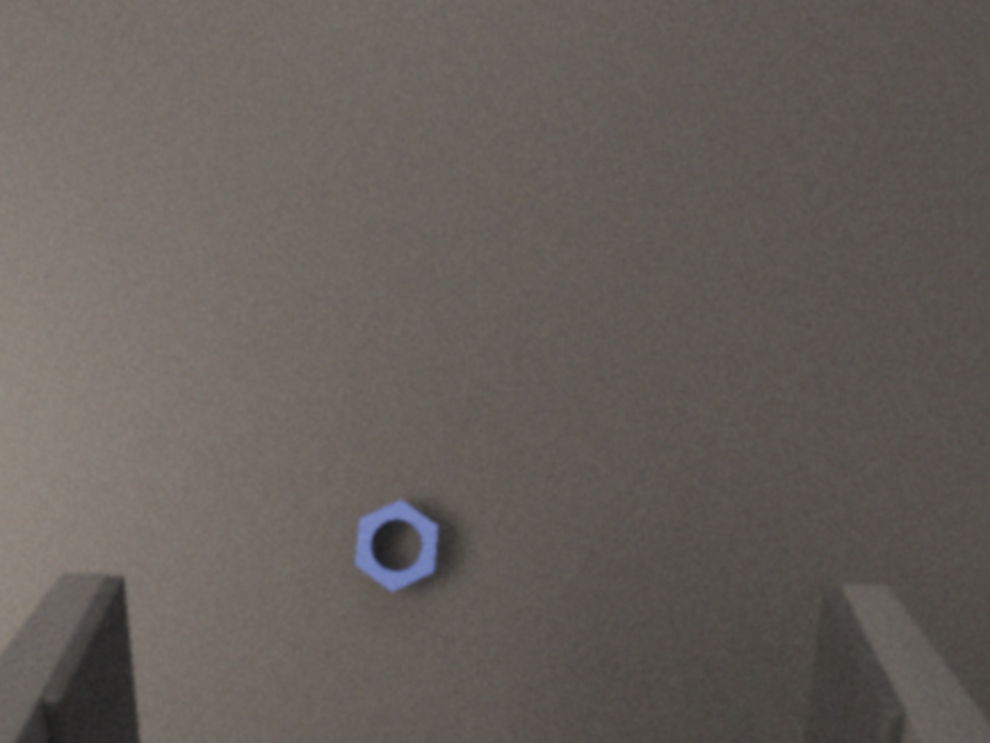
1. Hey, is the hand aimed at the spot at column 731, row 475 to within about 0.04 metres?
no
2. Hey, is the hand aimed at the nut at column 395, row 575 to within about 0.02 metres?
no
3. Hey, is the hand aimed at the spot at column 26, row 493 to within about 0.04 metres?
no
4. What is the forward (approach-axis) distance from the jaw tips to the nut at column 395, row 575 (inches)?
In the gripper's forward direction, the gap from the tips to the nut at column 395, row 575 measures 3.2 inches.
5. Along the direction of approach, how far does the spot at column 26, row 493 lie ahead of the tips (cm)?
The approach depth from the fingertips to the spot at column 26, row 493 is about 9.1 centimetres.
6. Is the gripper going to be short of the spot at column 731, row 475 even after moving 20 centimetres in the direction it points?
no
